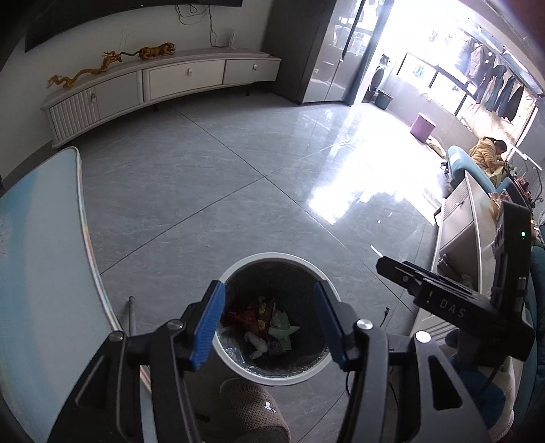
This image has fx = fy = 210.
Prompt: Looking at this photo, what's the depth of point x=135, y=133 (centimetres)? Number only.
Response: 95.4

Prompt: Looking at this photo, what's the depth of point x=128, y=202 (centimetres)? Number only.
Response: 69.6

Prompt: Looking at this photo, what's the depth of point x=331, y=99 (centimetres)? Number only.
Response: 185.4

